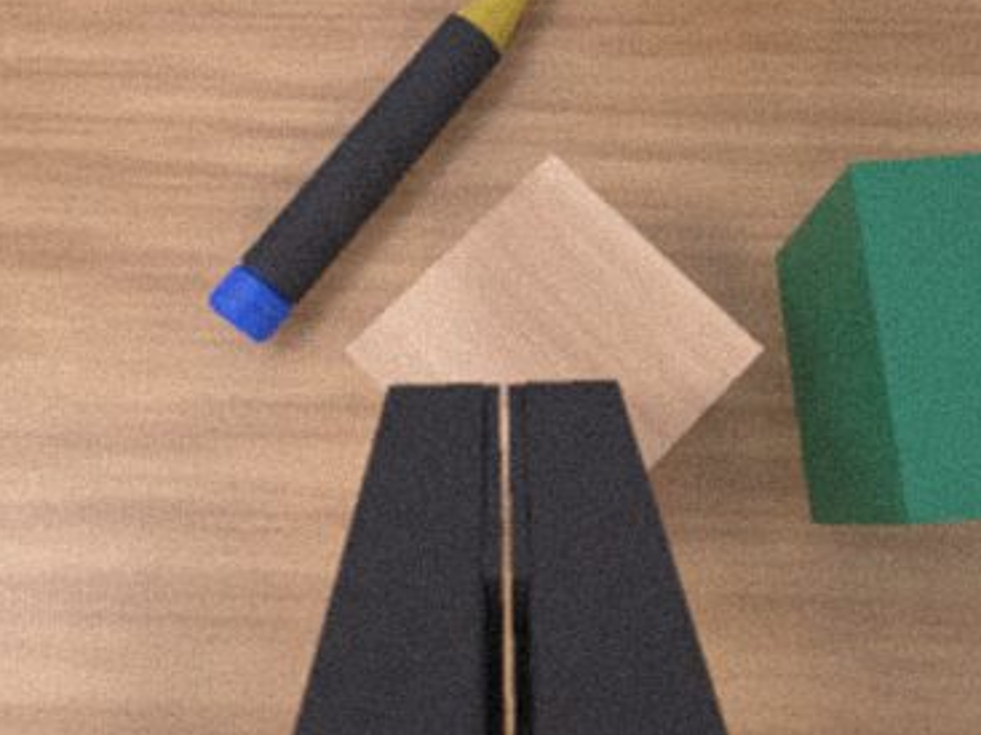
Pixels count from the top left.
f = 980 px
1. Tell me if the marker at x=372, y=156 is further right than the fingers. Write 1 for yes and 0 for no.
0
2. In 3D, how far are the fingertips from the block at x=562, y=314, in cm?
Looks like 3 cm.
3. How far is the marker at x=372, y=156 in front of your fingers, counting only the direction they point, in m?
The marker at x=372, y=156 is 0.07 m ahead.
